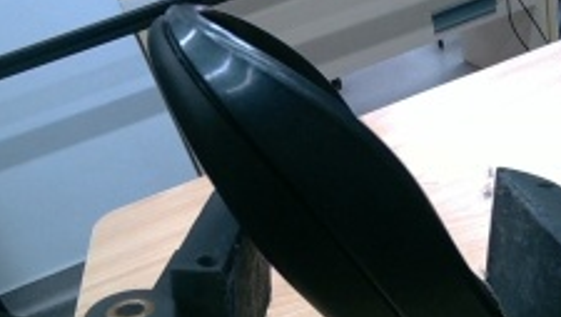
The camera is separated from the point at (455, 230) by thirty-nine centimetres.
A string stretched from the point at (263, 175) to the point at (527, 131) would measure forty-six centimetres.
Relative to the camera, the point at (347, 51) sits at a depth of one hundred sixty-three centimetres.
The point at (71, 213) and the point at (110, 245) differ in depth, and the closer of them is the point at (110, 245).
